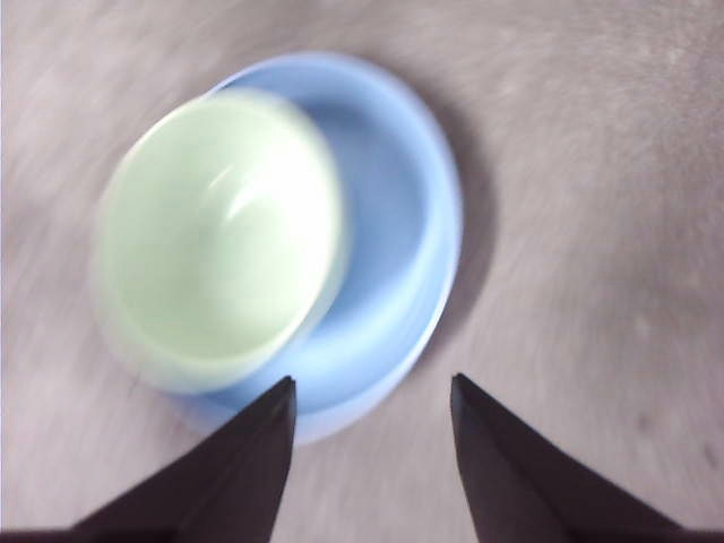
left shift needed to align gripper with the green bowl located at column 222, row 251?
Yes.

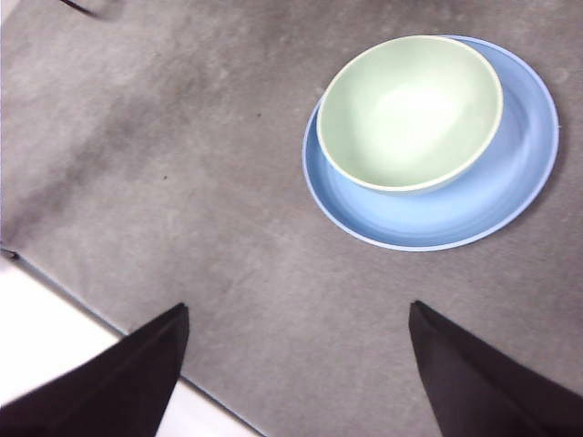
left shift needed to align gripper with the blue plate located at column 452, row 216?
No.

